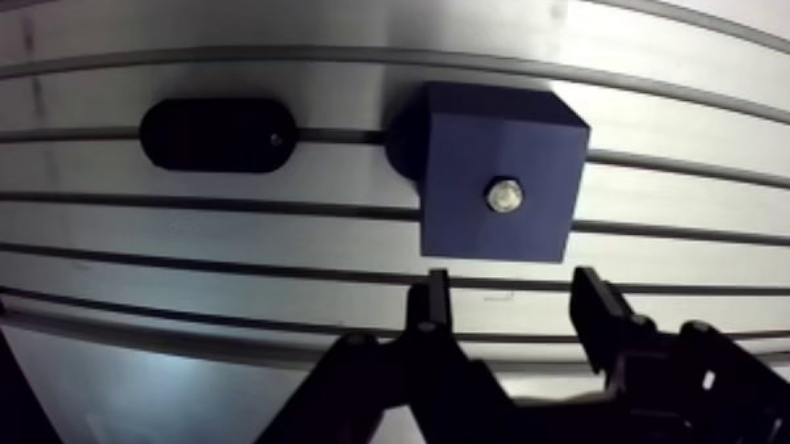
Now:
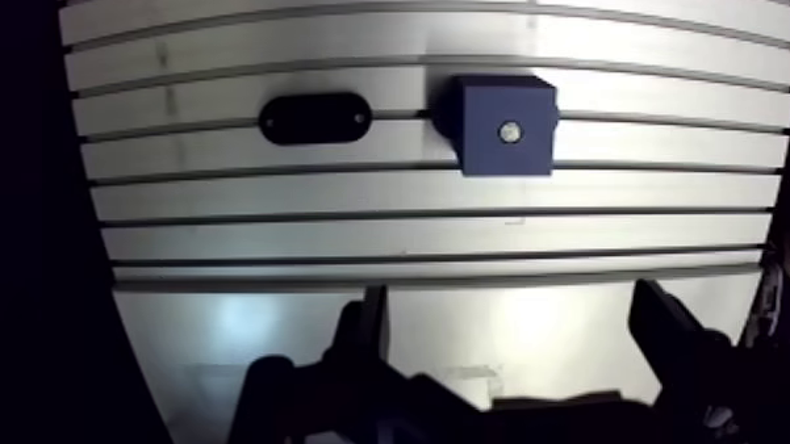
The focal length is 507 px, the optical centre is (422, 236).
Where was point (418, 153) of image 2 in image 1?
[365, 193]
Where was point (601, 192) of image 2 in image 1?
[625, 264]
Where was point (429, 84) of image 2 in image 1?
[387, 93]
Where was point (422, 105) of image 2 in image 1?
[374, 125]
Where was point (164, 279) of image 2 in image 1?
[53, 316]
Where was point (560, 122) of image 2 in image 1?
[586, 167]
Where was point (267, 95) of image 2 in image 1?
[153, 95]
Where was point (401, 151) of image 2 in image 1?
[340, 189]
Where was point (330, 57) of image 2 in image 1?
[240, 43]
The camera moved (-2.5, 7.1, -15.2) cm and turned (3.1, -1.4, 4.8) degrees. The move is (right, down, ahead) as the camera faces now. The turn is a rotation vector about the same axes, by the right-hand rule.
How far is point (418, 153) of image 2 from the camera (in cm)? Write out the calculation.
Match in image 1: (365, 193)
Lens distortion: small
With the camera's turn undone = (365, 193) rotated by (-3.1, 1.4, -4.8) degrees = (375, 225)
Disparity in y = 225 - 153 = 72 px
Pixels from centre = 225 - 236 = -11 px
Depth = (focal length * move down - pixels from centre * move ahead) / disparity = (507 * 7.1 - (-11) * (-15.2)) / 72 = (3599.7 - 167.2) / 72 = 3432.5 / 72 = 47.7 cm
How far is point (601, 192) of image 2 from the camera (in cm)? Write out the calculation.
Match in image 1: (625, 264)
Lens distortion: too large to triangulate
Depth by eye ~ 49.3 cm
